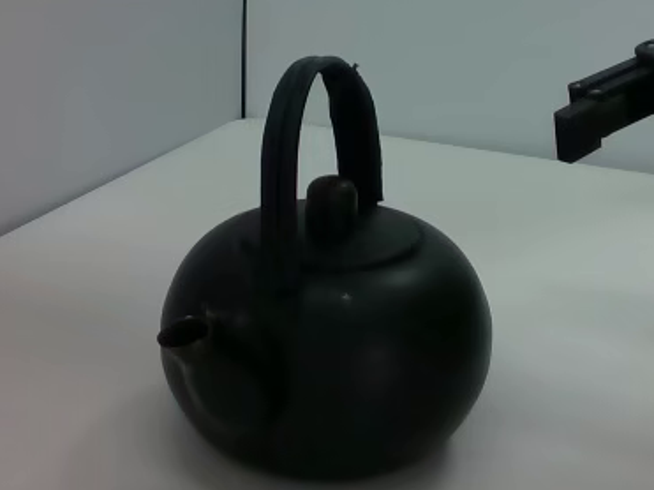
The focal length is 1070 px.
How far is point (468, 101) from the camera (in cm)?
85.9
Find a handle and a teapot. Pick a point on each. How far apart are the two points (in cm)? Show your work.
Handle: pixel (351, 104), depth ≈ 45.5 cm
Teapot: pixel (325, 341), depth ≈ 38.4 cm
Offset across the image ≈ 8.7 cm
Depth offset = 45.5 − 38.4 = 7.1 cm
Distance = √(offset across the image² + depth offset²) = √(8.7² + 7.1²) = 11.2 cm
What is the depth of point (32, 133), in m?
0.667
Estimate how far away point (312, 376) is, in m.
0.382
